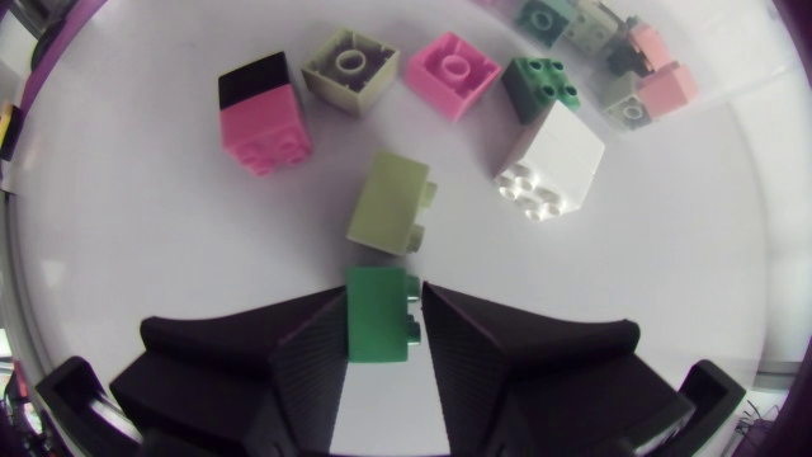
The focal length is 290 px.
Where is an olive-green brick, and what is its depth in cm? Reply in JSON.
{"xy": [391, 205], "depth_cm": 9.2}
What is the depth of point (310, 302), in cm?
7.2
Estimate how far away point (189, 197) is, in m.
0.118
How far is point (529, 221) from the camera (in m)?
0.126
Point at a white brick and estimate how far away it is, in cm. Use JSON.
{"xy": [548, 158], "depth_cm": 10.0}
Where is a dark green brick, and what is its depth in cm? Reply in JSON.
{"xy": [378, 319], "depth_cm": 8.6}
